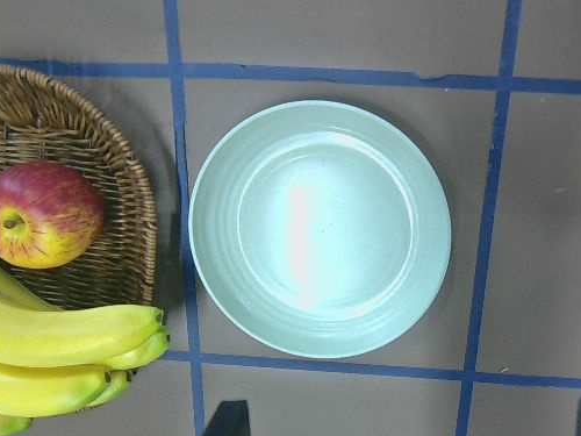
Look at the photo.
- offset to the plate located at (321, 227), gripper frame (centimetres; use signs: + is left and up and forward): 6, 2, 27
